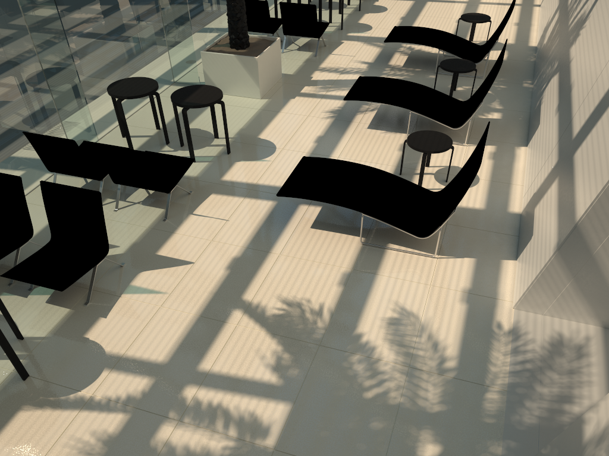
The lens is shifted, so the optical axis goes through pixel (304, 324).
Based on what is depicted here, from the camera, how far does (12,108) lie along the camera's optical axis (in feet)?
20.0

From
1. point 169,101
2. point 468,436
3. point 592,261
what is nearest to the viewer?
point 468,436

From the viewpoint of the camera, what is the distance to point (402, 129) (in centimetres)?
771

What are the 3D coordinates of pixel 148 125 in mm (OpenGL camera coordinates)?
(-2378, 3044, -7929)

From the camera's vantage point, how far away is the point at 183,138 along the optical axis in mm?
7618

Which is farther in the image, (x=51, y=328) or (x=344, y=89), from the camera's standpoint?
(x=344, y=89)

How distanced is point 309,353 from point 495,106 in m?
5.97

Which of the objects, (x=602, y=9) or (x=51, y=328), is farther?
(x=602, y=9)

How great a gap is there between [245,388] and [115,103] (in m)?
5.17

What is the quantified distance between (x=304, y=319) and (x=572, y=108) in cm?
385

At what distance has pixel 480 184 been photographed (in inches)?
260

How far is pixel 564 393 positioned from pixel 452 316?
1.18 metres

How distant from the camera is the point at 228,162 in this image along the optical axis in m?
7.09

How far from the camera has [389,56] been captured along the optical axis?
9878 mm

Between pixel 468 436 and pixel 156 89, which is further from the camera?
pixel 156 89

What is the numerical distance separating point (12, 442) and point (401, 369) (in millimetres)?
3204

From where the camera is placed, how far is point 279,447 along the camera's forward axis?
3.98 metres

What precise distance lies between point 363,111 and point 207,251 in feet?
13.4

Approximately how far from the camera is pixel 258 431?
4.09 metres

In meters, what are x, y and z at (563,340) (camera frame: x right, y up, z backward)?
(2.35, -0.15, -4.71)

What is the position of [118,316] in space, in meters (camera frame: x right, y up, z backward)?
(-1.80, 0.07, -5.01)

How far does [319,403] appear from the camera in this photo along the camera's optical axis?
4.26 meters

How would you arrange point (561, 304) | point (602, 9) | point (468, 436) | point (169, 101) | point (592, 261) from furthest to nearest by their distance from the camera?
point (169, 101) > point (602, 9) > point (561, 304) > point (592, 261) > point (468, 436)
